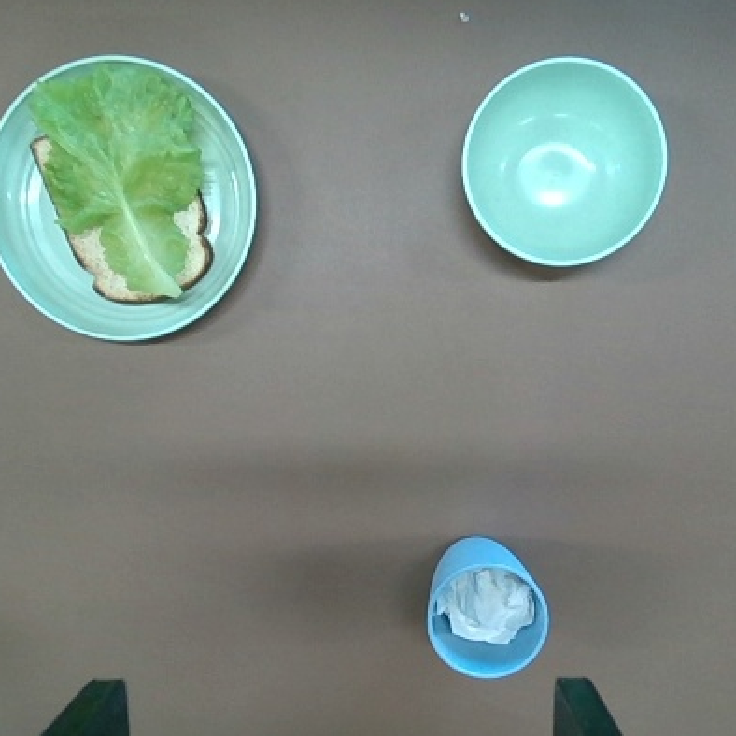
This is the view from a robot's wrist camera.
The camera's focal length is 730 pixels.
The blue cup sideways from the fingers: how far, in cm? Just the number. Positive means right.
=> 6.6
Is the gripper going to be short of the blue cup even after moving 70 centimetres in the direction it points? True or false?
=> false
